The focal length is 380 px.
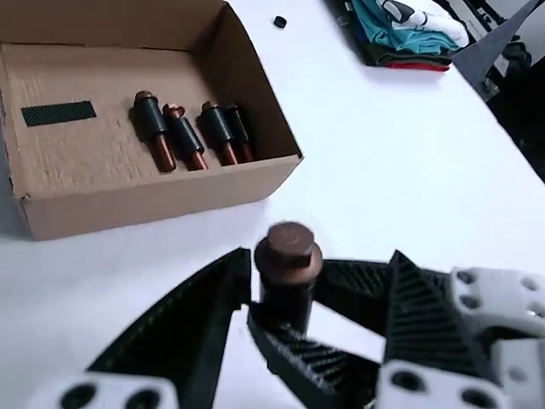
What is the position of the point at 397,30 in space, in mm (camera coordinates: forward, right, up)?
(493, 158, 223)

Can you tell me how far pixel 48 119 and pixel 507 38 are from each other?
1.546 metres

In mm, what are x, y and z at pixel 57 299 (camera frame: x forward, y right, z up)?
(245, -137, -60)

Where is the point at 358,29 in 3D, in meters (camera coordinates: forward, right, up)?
(0.534, 0.117, 0.242)

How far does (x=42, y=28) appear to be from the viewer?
0.313 m

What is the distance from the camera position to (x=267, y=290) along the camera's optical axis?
126mm

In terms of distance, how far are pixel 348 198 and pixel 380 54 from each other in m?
0.235

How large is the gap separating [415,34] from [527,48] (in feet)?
7.082

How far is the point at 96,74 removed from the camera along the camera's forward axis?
342 mm

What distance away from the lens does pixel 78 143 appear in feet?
0.994

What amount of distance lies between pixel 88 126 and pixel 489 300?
1.001ft

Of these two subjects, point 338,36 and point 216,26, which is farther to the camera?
point 338,36

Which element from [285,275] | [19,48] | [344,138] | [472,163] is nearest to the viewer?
[285,275]

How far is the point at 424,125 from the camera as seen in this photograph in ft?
1.662

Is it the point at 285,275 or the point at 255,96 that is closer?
the point at 285,275

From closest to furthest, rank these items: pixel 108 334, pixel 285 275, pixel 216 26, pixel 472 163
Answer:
1. pixel 285 275
2. pixel 108 334
3. pixel 216 26
4. pixel 472 163

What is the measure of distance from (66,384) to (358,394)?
73 mm

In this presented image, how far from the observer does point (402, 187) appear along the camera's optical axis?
0.428 metres

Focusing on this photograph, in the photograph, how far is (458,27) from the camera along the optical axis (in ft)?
1.772

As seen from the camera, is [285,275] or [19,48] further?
[19,48]

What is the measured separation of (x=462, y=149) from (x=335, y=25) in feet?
0.805

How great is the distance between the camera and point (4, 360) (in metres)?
0.220

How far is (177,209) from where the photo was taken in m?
0.291
